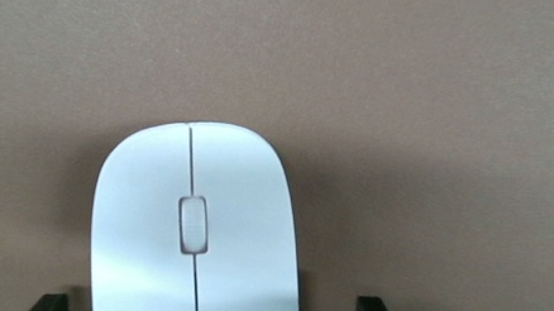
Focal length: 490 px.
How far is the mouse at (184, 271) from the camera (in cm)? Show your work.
Real size ≈ 5.8 cm
Opposite edges: (91, 271), (296, 271)
Size in the image = 296 - 91 = 205 px
Distance = focal length × real size / size in the image = 490 × 5.8 / 205 = 13.9 cm
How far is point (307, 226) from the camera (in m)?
0.157
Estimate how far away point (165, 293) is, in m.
0.138
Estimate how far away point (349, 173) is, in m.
0.156
